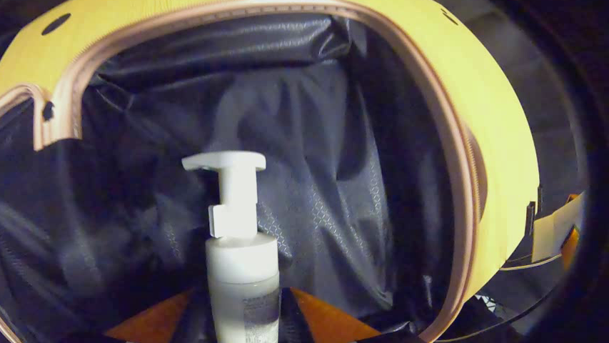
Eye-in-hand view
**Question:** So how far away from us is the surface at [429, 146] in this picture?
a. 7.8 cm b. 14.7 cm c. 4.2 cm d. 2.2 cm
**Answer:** b.

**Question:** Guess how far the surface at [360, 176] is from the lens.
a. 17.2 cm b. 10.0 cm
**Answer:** a.

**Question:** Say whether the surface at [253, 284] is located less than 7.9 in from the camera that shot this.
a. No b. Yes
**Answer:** b.

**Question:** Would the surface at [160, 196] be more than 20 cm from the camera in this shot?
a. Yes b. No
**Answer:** b.

